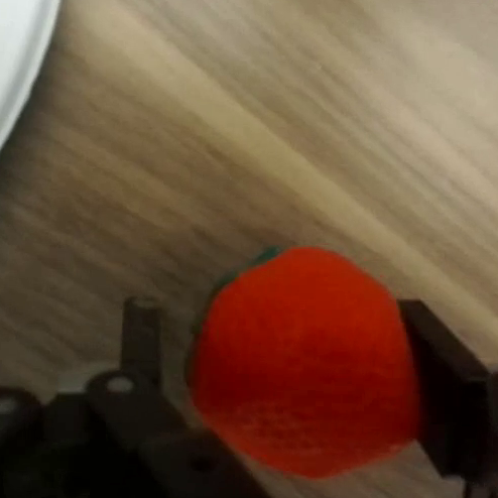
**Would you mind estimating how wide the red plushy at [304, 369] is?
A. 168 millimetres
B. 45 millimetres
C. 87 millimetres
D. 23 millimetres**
B. 45 millimetres

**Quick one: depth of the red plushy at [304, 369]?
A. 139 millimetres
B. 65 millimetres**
A. 139 millimetres

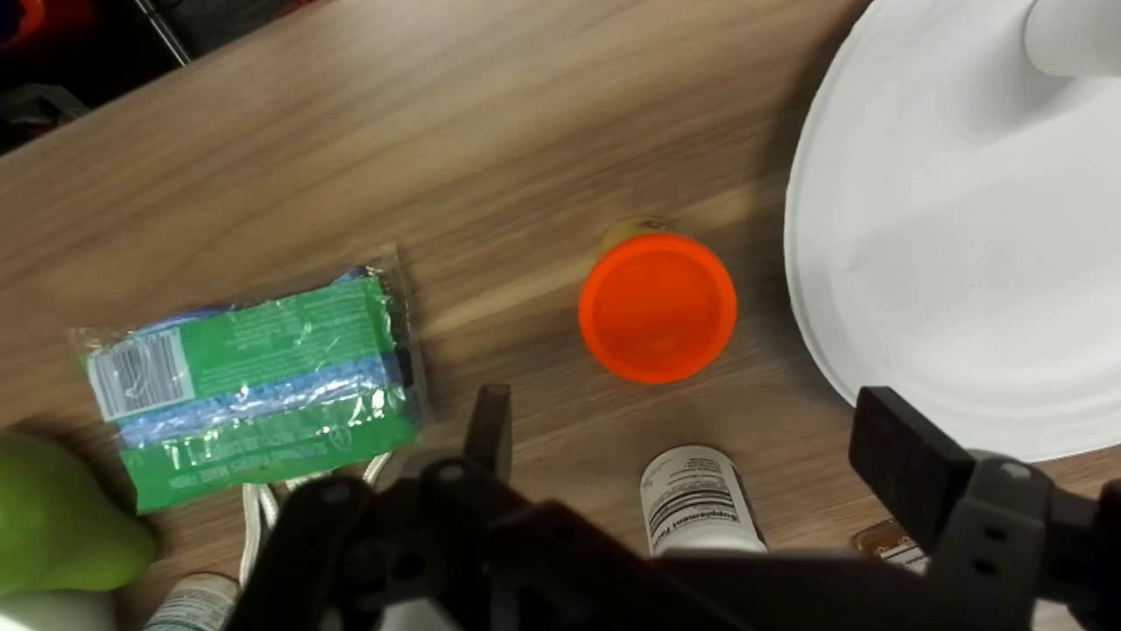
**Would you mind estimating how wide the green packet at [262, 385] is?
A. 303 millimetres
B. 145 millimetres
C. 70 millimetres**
C. 70 millimetres

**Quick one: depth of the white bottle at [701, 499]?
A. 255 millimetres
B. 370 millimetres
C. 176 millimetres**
A. 255 millimetres

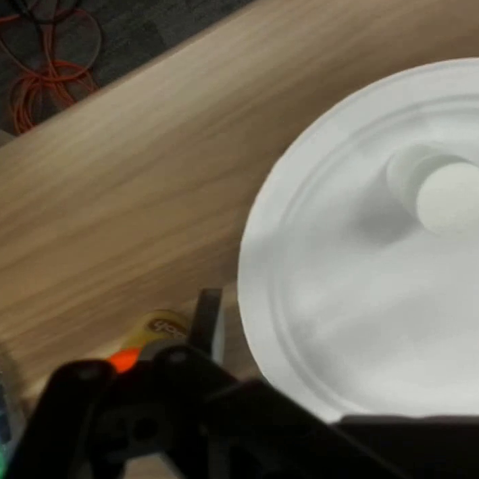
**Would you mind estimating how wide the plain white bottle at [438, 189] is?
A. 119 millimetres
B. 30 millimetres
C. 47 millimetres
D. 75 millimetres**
B. 30 millimetres

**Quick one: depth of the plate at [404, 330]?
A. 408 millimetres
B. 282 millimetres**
B. 282 millimetres

